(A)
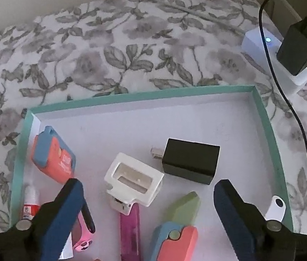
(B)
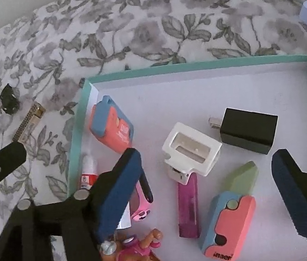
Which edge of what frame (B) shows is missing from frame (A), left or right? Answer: Left.
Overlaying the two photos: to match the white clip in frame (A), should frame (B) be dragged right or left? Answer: Left.
